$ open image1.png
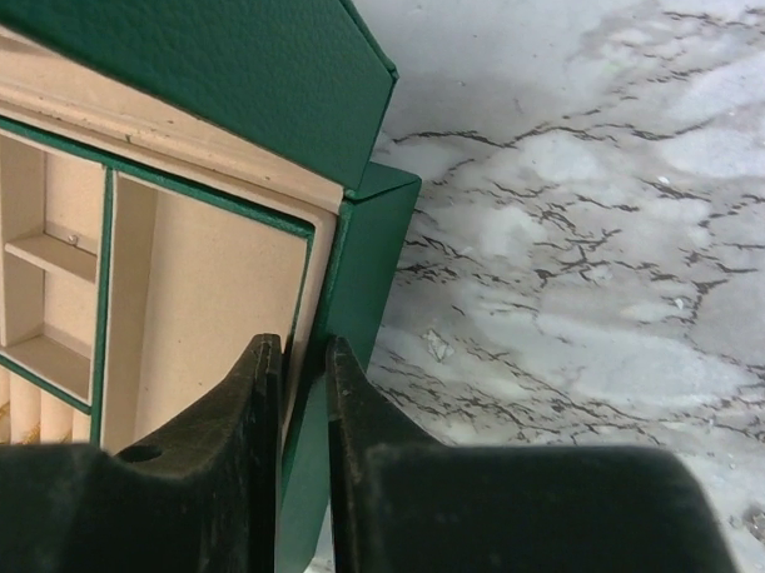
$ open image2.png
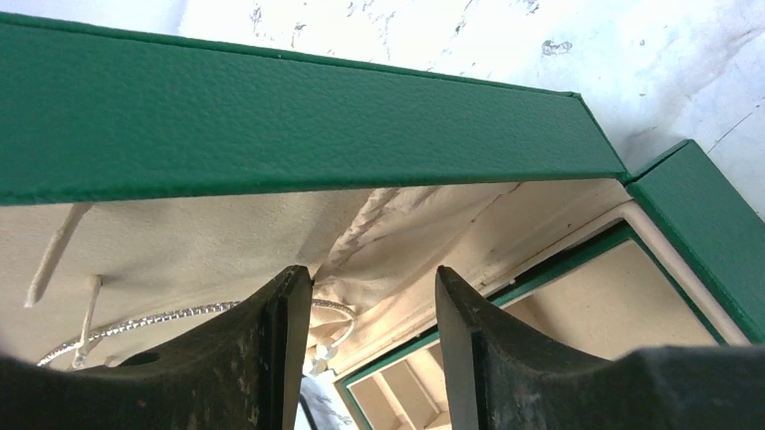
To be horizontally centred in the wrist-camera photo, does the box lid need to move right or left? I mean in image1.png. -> right
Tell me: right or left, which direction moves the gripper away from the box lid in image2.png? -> right
